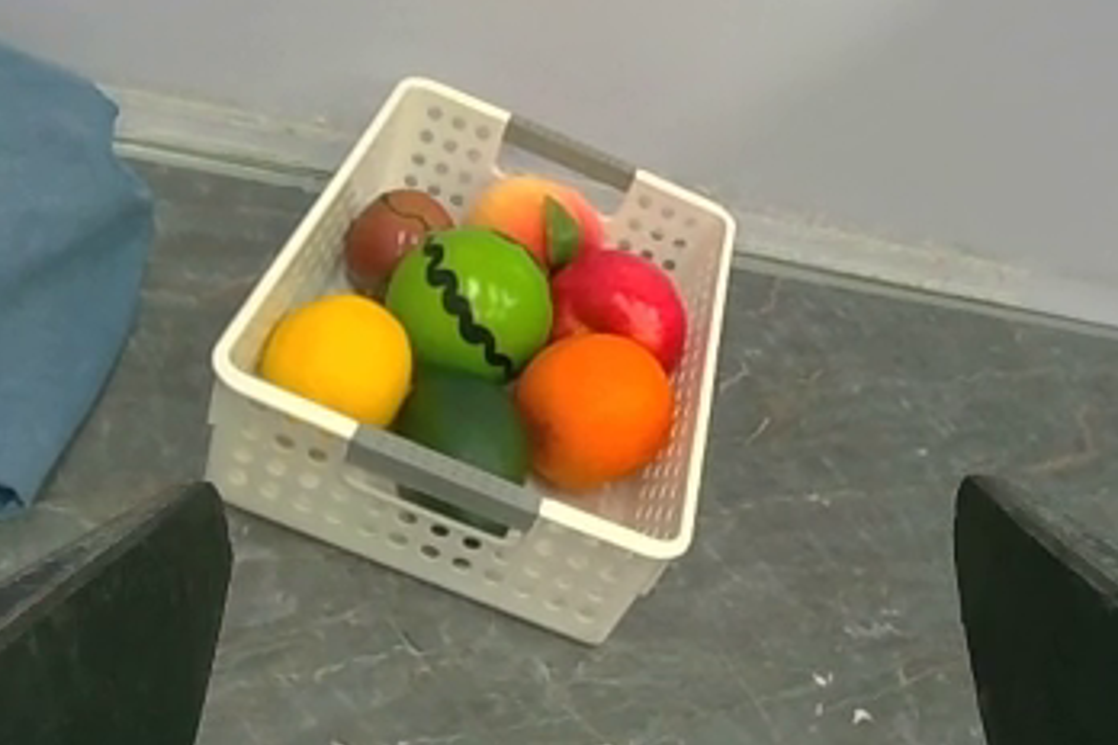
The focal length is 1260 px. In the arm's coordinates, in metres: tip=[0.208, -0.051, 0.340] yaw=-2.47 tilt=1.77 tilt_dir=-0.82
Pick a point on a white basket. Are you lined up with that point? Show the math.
White basket: pixel (567, 569)
Going straight down, the gripper lands: below the picture
Gap right in the picture ≈ 0.096 m
Gap up in the picture ≈ 0.254 m
Picture right, in the arm's axes = (cos(yaw), sin(yaw)) = (cos(-2.47), sin(-2.47)) = (-0.783, -0.622)
Picture up, in the arm's axes = (-sin(yaw), cos(yaw)) = (0.622, -0.783)
Move = gap right × picture right + gap up × picture up = 0.096 × (-0.783, -0.622) + 0.254 × (0.622, -0.783) = (0.083, -0.259) m
New position = tip + move = (0.208, -0.051) + (0.083, -0.259) = (0.291, -0.310) m
Length of the move = √(0.083² + (-0.259)²) = 0.272 m
Lined up (within 0.02 m)? 0.272 ≥ 0.02, so no
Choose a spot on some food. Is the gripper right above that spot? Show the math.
Food: pixel (338, 348)
Going straight down, the gripper lands: below the picture
Gap right in the picture ≈ -0.019 m
Gap up in the picture ≈ 0.336 m
Picture right, in the arm's axes = (cos(yaw), sin(yaw)) = (cos(-2.47), sin(-2.47)) = (-0.783, -0.622)
Picture up, in the arm's axes = (-sin(yaw), cos(yaw)) = (0.622, -0.783)
Move = gap right × picture right + gap up × picture up = -0.019 × (-0.783, -0.622) + 0.336 × (0.622, -0.783) = (0.224, -0.251) m
New position = tip + move = (0.208, -0.051) + (0.224, -0.251) = (0.432, -0.302) m
Length of the move = √(0.224² + (-0.251)²) = 0.336 m
Lined up (within 0.02 m)? 0.336 ≥ 0.02, so no
